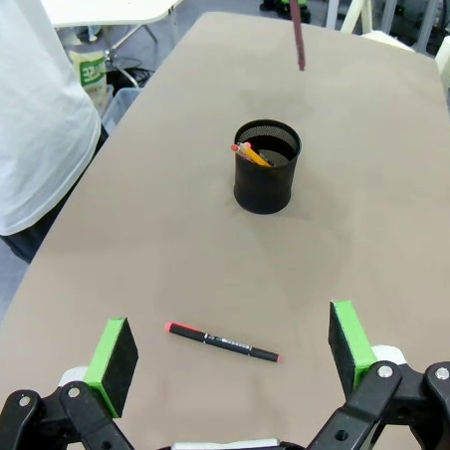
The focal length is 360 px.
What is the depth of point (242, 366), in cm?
38.7
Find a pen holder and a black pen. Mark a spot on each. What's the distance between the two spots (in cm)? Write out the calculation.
Pen holder: at (262, 186), depth ≈ 44.8 cm
Black pen: at (174, 328), depth ≈ 40.4 cm
Gap in the image plane ≈ 19.7 cm
Depth gap = 44.8 - 40.4 = 4.4 cm
Distance = sqrt(gap in the image plane^2 + depth gap^2) = sqrt(19.7^2 + 4.4^2) = 20.2 cm
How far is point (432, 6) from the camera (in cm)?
177.2
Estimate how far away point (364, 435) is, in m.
0.072
